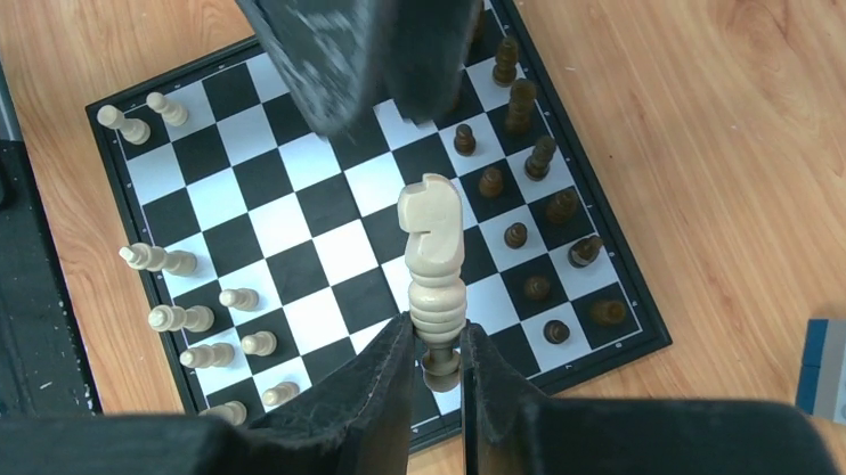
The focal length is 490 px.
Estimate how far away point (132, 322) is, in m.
0.356
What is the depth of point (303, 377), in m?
0.325
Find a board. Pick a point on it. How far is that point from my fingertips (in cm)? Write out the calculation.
Where the fingertips would meet: pixel (437, 330), depth ≈ 14.9 cm
Board: pixel (242, 190), depth ≈ 34.1 cm
Ahead = object depth - fingertip depth = 34.1 - 14.9 = 19.2 cm
Right of the fingertips ≈ -14.4 cm
Down from the fingertips ≈ -7.4 cm
Straight-line distance = √(ahead² + right² + down²) = √(19.2² + (-14.4)² + (-7.4)²) = 25.1 cm
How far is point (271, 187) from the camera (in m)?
0.340
